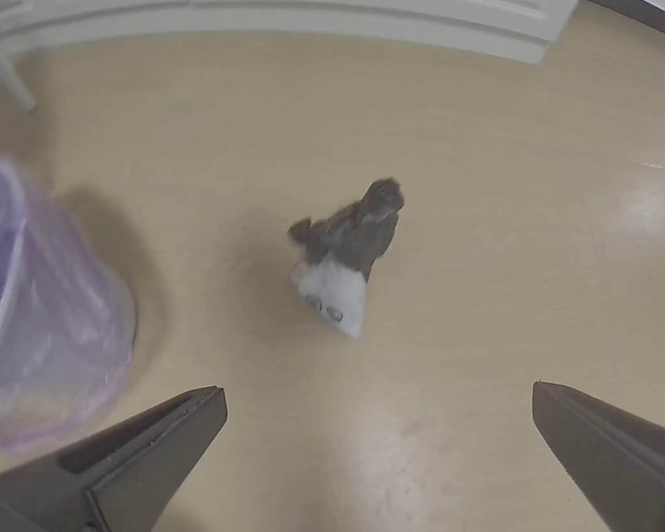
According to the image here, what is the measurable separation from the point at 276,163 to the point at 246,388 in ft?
1.093

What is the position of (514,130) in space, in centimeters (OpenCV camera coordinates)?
(34.3, -25.2, 54.5)

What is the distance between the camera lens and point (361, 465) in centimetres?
38.0

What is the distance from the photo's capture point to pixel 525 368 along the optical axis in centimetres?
41.1

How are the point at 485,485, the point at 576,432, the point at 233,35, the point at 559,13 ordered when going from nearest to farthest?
the point at 576,432
the point at 485,485
the point at 559,13
the point at 233,35

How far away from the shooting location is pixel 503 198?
496mm

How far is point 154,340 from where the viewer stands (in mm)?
432

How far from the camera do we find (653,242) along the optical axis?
18.46 inches

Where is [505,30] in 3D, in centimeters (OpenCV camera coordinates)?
(35.7, -49.3, 54.2)

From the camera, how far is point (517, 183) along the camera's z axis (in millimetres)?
507

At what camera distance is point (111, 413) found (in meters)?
0.397

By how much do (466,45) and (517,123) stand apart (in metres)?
0.226

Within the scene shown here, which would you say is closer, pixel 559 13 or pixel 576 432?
pixel 576 432

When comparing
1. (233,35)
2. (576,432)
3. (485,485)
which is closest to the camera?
(576,432)

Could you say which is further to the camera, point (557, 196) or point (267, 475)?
point (557, 196)

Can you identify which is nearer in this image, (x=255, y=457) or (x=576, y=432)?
(x=576, y=432)

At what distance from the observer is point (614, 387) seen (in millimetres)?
394

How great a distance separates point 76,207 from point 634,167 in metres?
1.088

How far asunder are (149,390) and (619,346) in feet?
2.252

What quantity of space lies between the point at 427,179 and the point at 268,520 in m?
0.524

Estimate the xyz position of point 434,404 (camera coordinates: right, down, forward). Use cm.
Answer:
(12.5, 17.9, 40.1)

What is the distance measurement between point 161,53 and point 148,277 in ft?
1.701

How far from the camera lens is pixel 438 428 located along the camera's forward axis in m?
0.392
